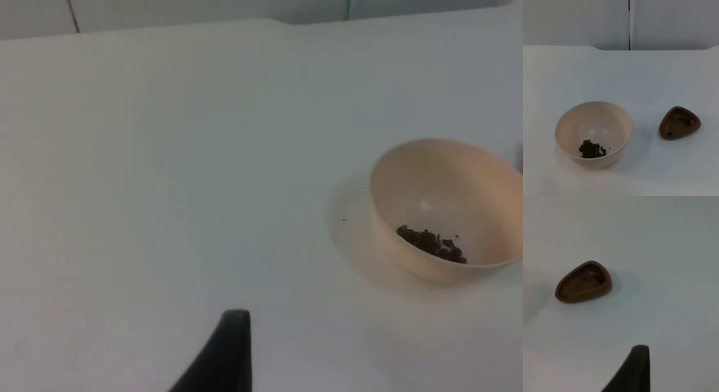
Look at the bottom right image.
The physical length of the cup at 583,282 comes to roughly 9.5 cm.
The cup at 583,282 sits 51.5 cm from the camera.
